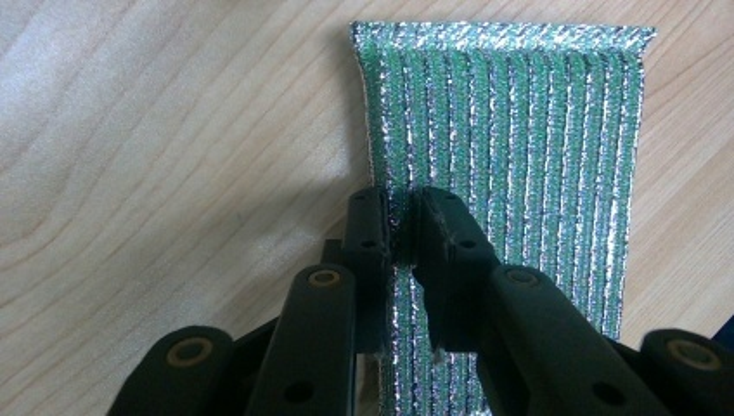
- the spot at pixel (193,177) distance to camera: 102 millimeters
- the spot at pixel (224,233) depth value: 106 millimeters
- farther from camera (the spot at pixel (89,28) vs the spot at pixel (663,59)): the spot at pixel (663,59)
